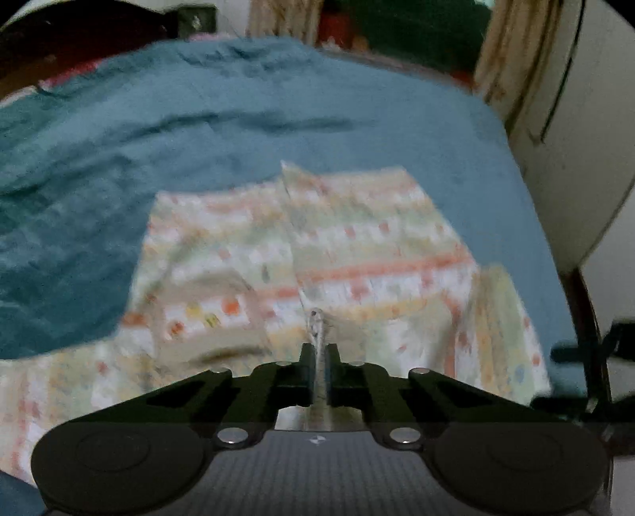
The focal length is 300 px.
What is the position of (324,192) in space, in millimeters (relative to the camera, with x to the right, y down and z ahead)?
(4, -89, 293)

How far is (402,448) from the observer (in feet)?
0.187

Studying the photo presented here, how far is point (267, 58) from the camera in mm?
864

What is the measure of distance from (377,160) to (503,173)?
1.008ft

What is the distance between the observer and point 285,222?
26.1 cm

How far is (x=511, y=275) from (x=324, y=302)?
218 mm

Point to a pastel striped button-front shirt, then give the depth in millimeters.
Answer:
(357, 246), 251 millimeters

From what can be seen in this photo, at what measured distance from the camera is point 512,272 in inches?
11.03

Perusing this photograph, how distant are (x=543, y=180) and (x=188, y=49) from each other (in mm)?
1913

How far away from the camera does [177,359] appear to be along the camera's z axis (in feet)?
0.576

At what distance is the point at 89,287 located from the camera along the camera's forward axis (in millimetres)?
217

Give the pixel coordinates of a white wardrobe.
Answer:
(575, 158)

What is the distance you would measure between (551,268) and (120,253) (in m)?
0.533

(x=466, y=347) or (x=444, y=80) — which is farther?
(x=444, y=80)

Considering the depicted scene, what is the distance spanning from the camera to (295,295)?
216 mm

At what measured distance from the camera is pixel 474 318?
207mm

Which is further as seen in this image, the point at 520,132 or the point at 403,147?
the point at 520,132

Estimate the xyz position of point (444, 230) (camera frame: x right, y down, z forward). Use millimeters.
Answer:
(128, -52, 282)

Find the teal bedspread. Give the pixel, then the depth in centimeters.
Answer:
(237, 118), 50.1 centimeters
